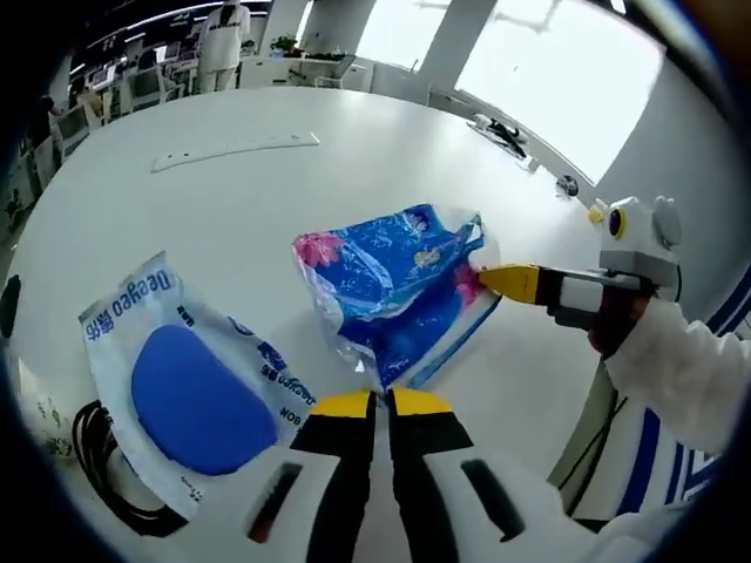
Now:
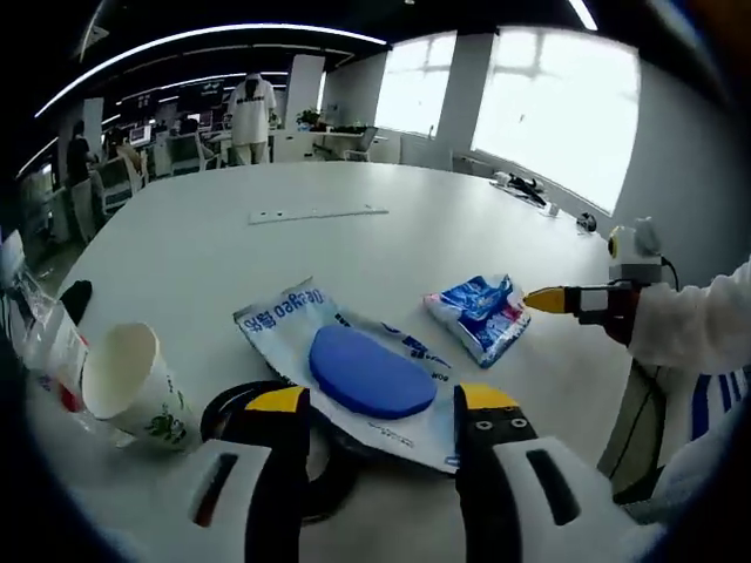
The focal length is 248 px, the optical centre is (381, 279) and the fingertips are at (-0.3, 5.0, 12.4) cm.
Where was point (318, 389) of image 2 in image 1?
[135, 421]
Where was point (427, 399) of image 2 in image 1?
[257, 454]
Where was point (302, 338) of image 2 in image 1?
[134, 345]
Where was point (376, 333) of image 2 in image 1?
[224, 335]
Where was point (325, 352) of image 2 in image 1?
[146, 370]
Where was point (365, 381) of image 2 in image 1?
[183, 418]
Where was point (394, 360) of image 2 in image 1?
[229, 386]
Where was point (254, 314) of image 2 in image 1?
[95, 316]
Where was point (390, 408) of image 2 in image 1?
[204, 463]
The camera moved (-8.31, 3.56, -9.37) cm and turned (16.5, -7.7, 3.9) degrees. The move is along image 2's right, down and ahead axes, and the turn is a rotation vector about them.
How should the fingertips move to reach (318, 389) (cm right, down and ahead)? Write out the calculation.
In image 1: (135, 421)
Lens distortion: too large to triangulate
Depth ≈ 15.3 cm
Right of the camera ≈ -4.3 cm
Down from the camera ≈ 7.6 cm
From the fingertips = (right, down, depth) - fingertips = (-4.3, 7.6, 15.3) - (-0.3, 5.0, 12.4) = (-4.0, 2.6, 2.9) cm
Would closing now pinch that exact spot? no
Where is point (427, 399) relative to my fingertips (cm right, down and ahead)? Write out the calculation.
In image 1: (257, 454)
Lens distortion: too large to triangulate
Depth ≈ 16.7 cm
Right of the camera ≈ 3.4 cm
Down from the camera ≈ 9.0 cm
From the fingertips = (right, down, depth) - fingertips = (3.4, 9.0, 16.7) - (-0.3, 5.0, 12.4) = (3.7, 4.0, 4.3) cm
Would closing now pinch that exact spot? no
